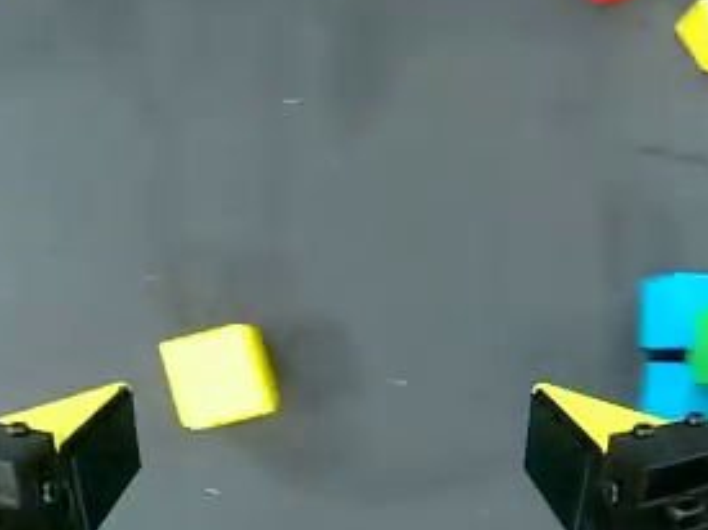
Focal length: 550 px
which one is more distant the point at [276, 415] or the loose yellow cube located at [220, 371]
Farther: the point at [276, 415]

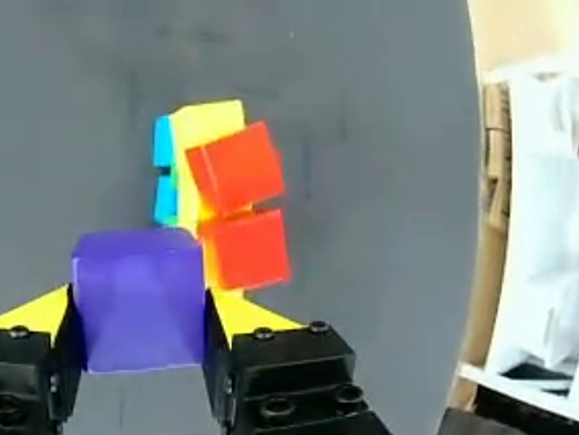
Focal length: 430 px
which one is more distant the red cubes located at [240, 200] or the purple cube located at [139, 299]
Farther: the red cubes

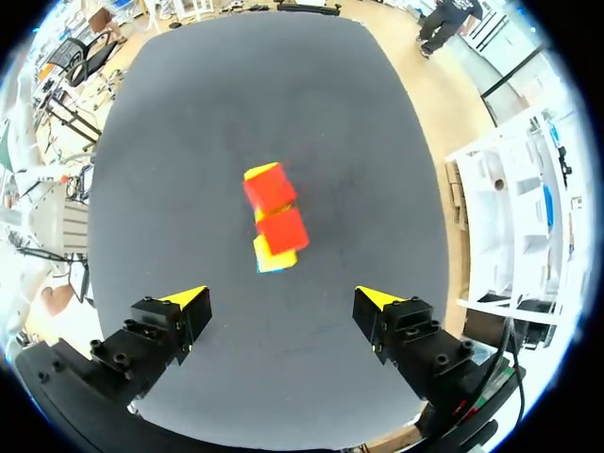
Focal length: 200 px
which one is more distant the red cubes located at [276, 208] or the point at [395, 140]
Farther: the point at [395, 140]

